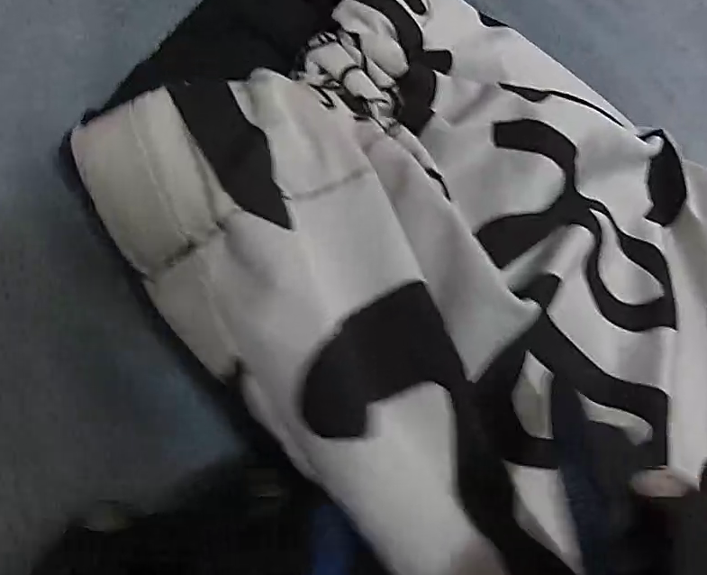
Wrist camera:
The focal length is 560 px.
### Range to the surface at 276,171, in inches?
4.6 in

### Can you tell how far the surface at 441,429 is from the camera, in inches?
4.5 in

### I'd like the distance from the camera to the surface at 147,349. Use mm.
119 mm

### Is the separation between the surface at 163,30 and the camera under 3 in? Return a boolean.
false

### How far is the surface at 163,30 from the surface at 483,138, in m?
0.102 m

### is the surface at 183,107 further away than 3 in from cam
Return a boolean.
true

